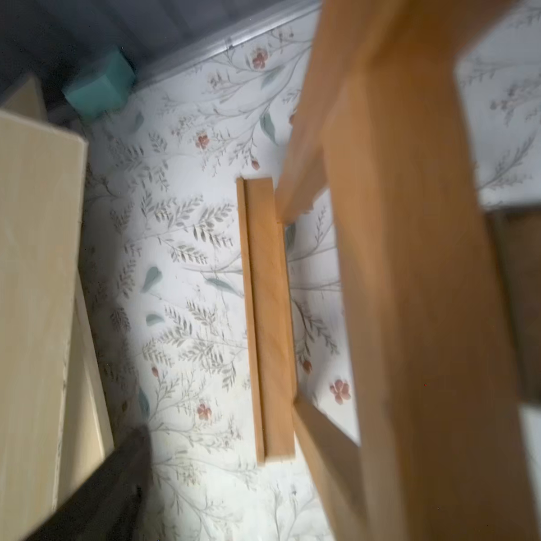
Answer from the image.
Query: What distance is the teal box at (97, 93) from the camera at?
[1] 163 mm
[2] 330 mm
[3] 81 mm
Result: 2
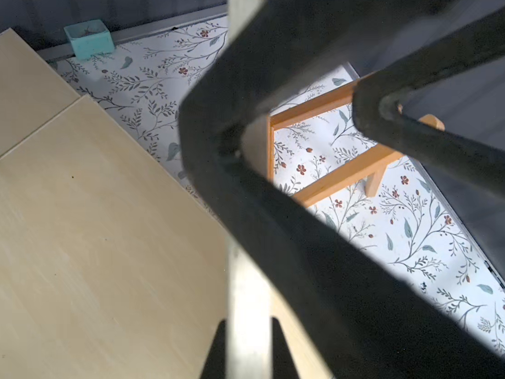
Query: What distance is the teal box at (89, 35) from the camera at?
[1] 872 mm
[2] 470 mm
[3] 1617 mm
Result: 2
